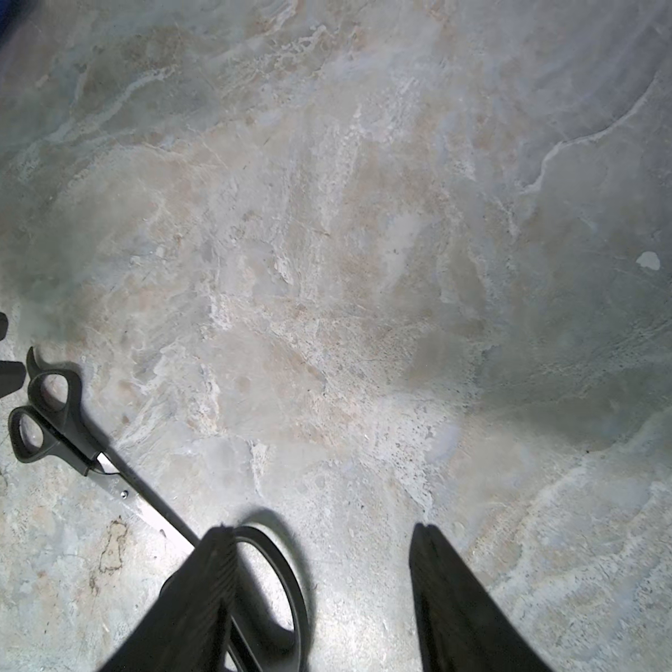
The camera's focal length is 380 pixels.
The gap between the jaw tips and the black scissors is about 12 centimetres.
